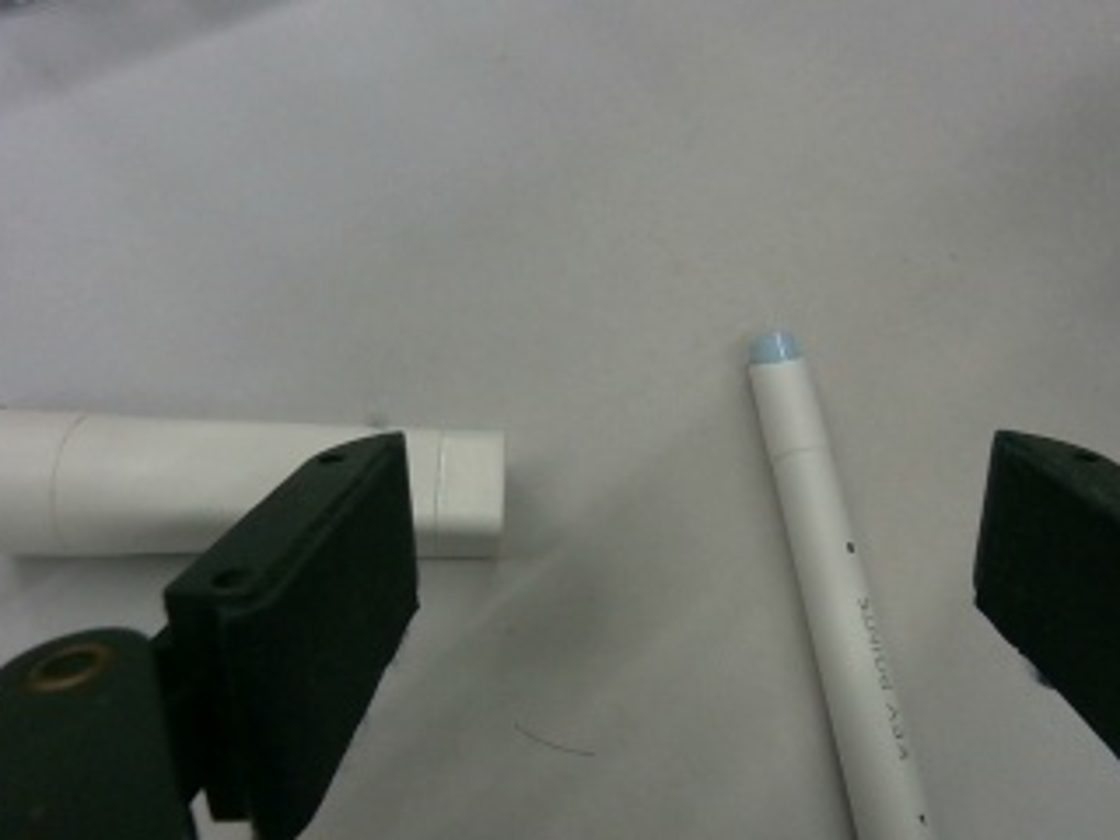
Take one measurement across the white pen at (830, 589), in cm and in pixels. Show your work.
Actual size ≈ 1.2 cm
Endpoints: (804, 595), (865, 581)
Size in pixels = √((865 - 804)² + (595 - 581)²) = 63 px
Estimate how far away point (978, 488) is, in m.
0.169
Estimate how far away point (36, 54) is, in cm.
17.9
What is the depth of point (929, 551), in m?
0.161
